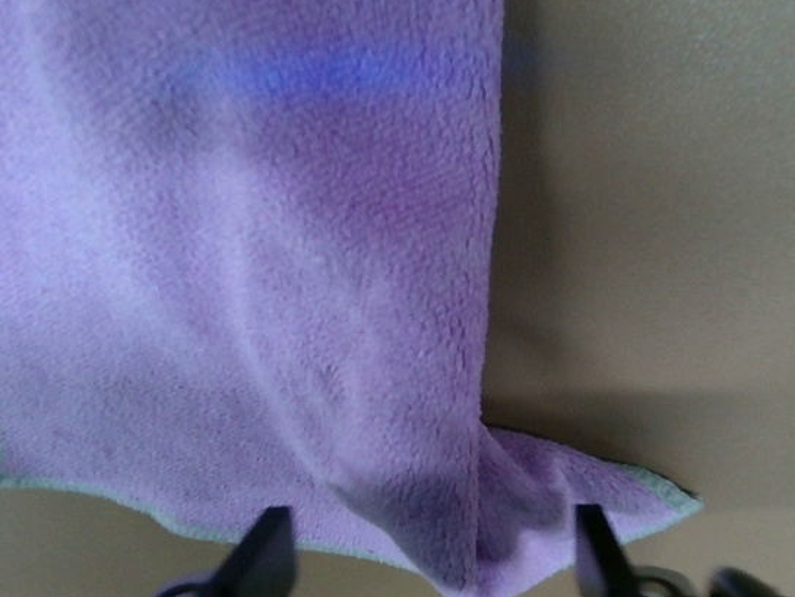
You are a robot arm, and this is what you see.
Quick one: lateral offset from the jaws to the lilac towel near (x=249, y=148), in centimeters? left 3.7
